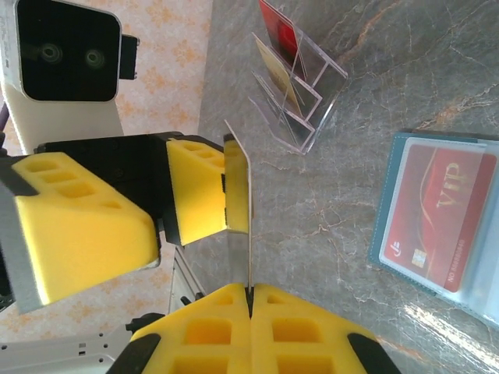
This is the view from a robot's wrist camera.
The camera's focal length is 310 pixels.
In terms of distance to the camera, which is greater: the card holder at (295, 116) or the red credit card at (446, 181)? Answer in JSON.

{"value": "card holder"}

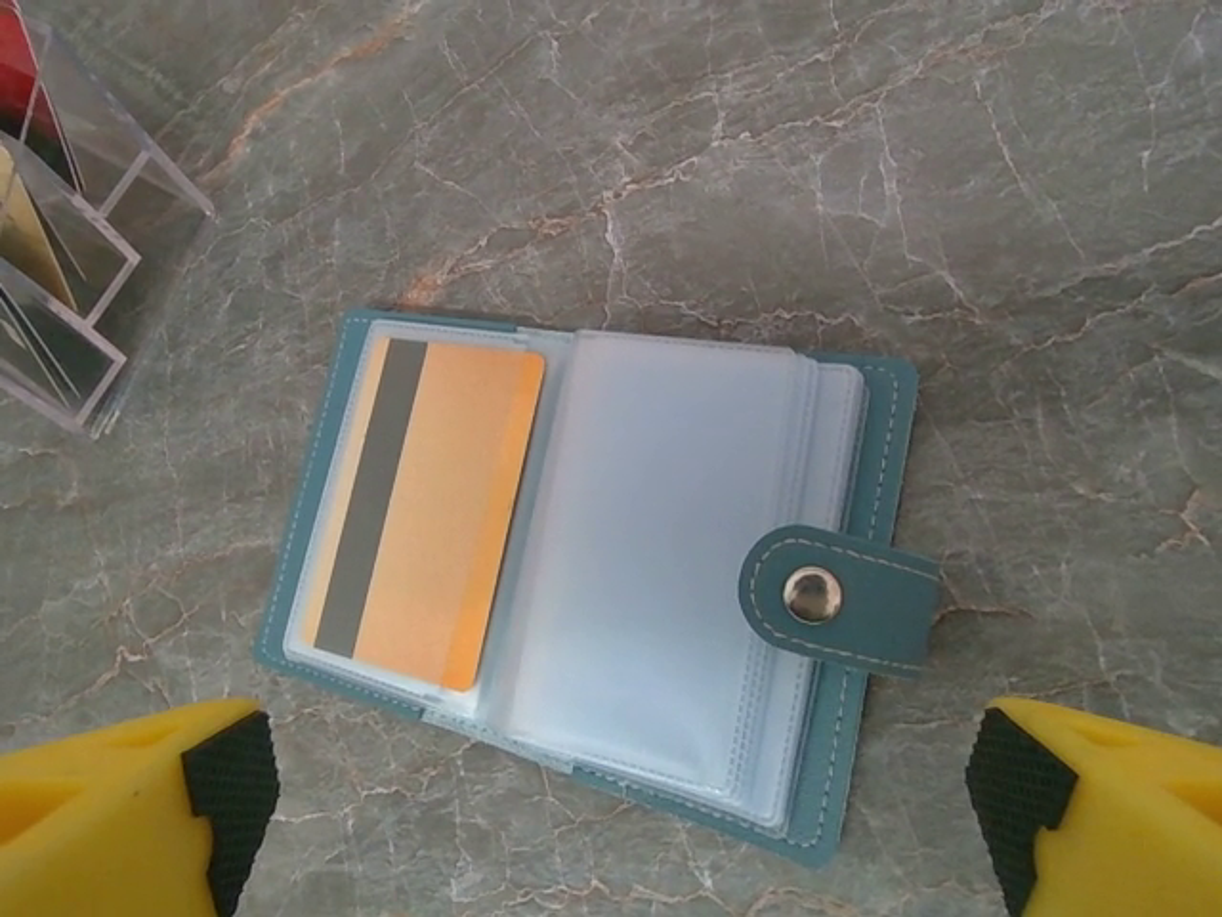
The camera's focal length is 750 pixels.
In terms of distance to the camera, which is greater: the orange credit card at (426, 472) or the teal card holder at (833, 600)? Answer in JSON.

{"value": "orange credit card"}

